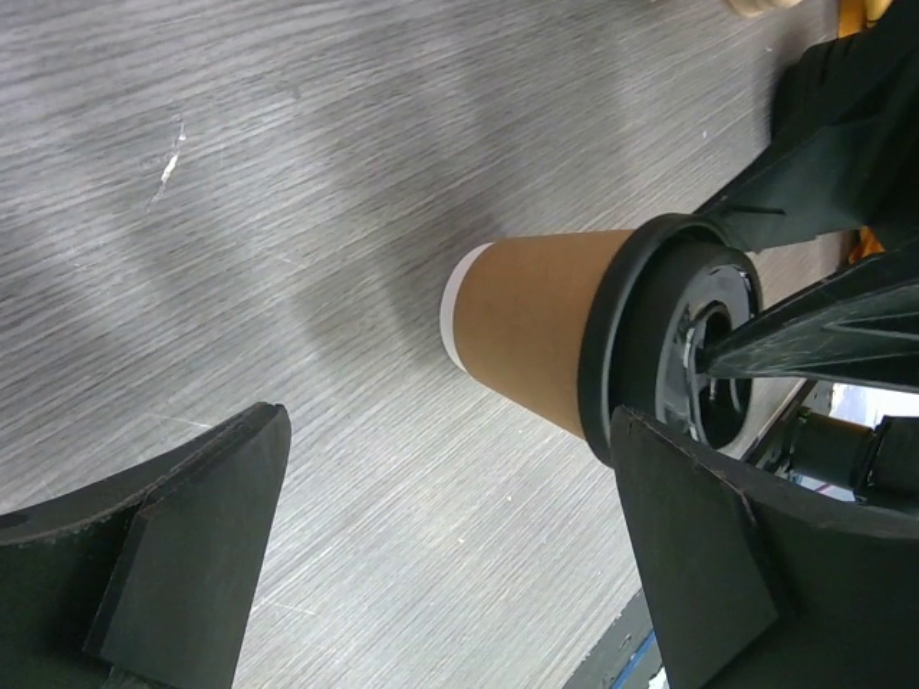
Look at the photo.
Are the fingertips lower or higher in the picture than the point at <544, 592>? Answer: higher
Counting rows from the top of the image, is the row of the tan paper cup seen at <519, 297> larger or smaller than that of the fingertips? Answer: smaller
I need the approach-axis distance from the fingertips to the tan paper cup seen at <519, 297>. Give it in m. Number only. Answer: 0.058
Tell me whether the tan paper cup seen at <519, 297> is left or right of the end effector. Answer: right
